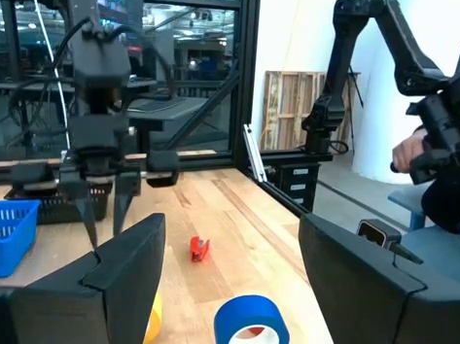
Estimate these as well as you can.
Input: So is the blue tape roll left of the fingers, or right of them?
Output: right
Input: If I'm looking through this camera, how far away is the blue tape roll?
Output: 0.264m
